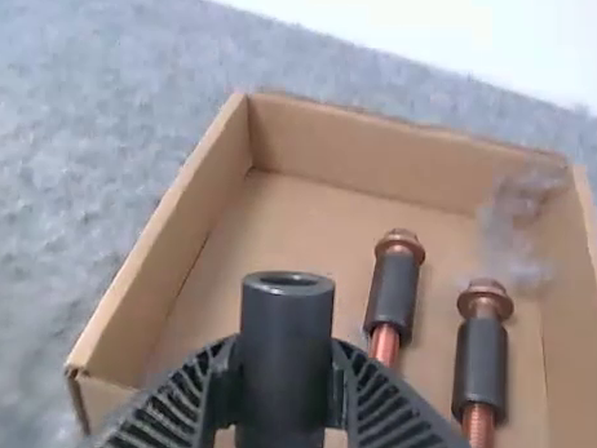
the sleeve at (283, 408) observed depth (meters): 0.112
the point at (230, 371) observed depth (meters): 0.113
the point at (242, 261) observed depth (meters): 0.245
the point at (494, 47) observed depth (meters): 0.375
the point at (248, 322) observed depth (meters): 0.114
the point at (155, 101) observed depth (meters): 0.332
